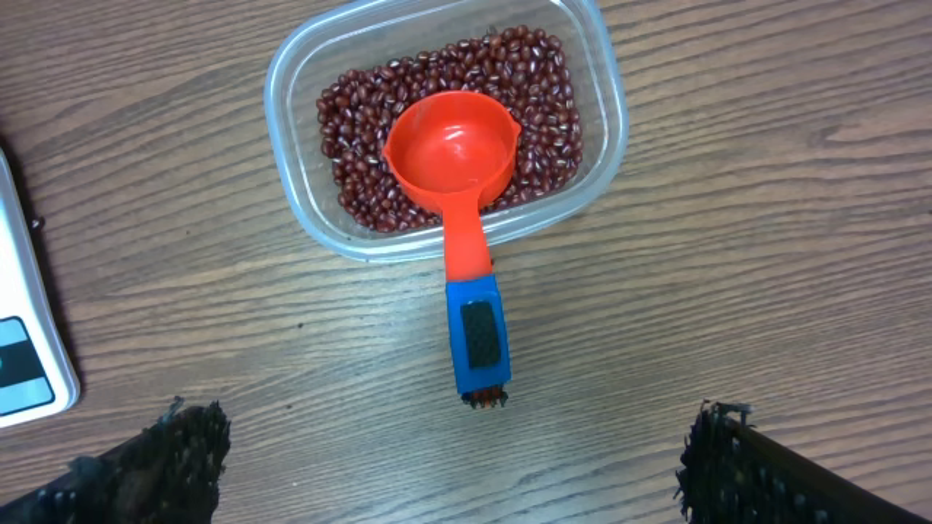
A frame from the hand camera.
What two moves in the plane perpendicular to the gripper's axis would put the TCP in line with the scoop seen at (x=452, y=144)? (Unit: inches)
Go 0.3 in left and 0.9 in up.

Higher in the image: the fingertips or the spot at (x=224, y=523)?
In the image, the fingertips appear higher than the spot at (x=224, y=523).

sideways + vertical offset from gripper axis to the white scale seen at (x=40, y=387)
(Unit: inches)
Shift 9.9 in left and 4.5 in down.

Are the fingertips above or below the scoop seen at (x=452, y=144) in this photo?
The fingertips appear below the scoop seen at (x=452, y=144) in the photo.

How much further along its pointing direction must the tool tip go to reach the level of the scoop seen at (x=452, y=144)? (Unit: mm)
It's 184 mm.

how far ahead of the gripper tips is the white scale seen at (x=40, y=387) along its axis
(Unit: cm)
14.8 cm.

